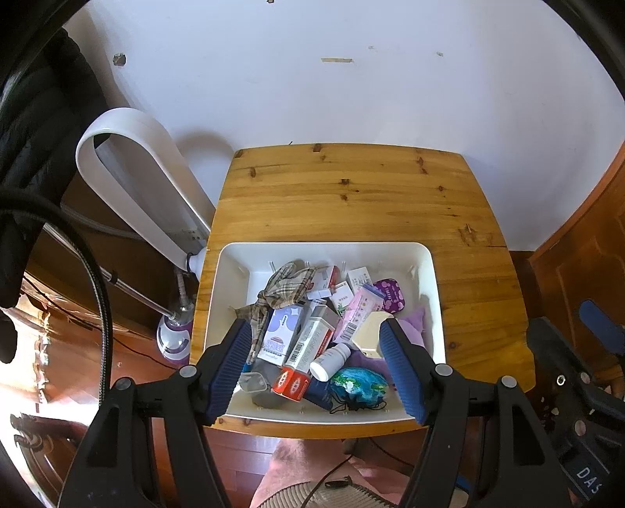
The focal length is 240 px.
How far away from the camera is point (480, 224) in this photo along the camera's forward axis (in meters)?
0.450

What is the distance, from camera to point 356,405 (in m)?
0.288

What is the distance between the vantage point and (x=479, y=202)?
480 millimetres

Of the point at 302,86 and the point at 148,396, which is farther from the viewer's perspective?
the point at 302,86

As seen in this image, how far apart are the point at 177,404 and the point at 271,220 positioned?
40.8 cm

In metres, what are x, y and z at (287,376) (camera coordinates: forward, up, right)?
(0.294, -0.156, -0.031)

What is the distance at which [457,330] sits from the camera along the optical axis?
34.4 centimetres

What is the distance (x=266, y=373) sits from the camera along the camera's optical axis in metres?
0.322

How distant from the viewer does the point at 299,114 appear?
47.1 centimetres

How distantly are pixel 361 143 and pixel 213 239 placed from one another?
421 mm

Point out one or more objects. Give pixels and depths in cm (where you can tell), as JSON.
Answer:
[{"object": "white pill bottle", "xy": [330, 361], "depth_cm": 29.2}, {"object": "plaid cloth", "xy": [286, 291], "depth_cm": 32.0}, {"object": "white looped fan", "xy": [133, 172]}]

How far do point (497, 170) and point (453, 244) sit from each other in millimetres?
435

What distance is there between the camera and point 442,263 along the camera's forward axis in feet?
1.323

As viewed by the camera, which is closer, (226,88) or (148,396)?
(148,396)

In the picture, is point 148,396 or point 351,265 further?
point 351,265

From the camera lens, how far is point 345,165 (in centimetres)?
51.8

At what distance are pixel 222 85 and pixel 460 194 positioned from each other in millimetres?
601

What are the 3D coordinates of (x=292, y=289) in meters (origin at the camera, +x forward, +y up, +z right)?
(0.315, -0.038, -0.024)
